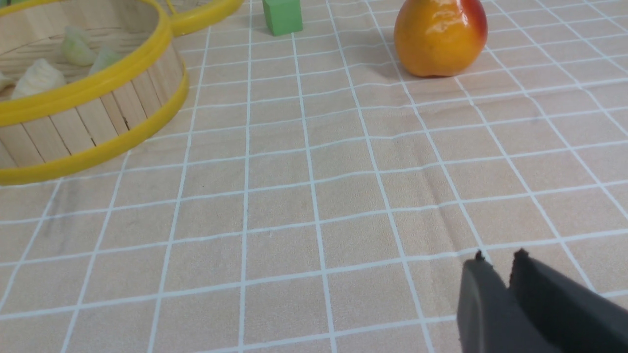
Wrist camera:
Q1. How far from the camera would you say the spot at column 225, row 36 is? (in millimeters) Roughly is fine. Reply in plain English.
A1. The camera is 509 millimetres from the spot at column 225, row 36.

Q2. does the camera sit more than 400 millimetres from the spot at column 345, row 308
(yes/no)
A2. no

Q3. What's the as-the-crow-flies distance from the spot at column 289, row 261 to the spot at column 345, row 308? (in millimeters) Roughly is fine. Reply in plain English.
A3. Best guess: 48 millimetres.

Q4. Compared with the spot at column 253, row 113, is the spot at column 610, row 187 closer to the camera? (yes/no)
A4. yes

